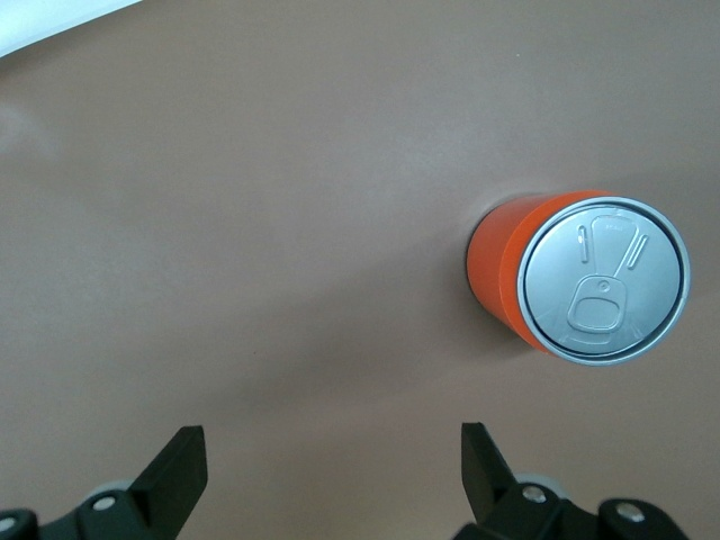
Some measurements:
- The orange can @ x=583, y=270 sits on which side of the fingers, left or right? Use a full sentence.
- To bring the tool in line with the orange can @ x=583, y=270, nudge it right.
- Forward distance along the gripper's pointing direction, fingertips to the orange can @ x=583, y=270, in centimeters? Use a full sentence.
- The gripper's remaining advance to be level with the orange can @ x=583, y=270 is 25.4 cm.
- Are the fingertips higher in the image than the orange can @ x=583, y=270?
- No.
